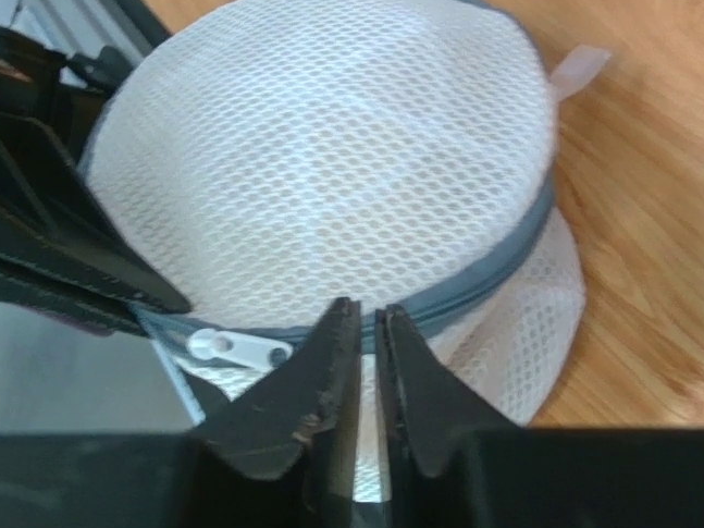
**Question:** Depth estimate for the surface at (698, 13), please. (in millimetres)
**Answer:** Depth: 246 millimetres.

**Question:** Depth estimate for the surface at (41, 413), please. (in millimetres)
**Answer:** Depth: 572 millimetres.

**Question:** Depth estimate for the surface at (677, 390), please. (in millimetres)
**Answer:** Depth: 244 millimetres.

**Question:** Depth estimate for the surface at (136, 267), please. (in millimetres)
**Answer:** Depth: 197 millimetres.

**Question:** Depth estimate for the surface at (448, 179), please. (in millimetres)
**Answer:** Depth: 193 millimetres.

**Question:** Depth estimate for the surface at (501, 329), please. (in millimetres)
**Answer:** Depth: 233 millimetres.

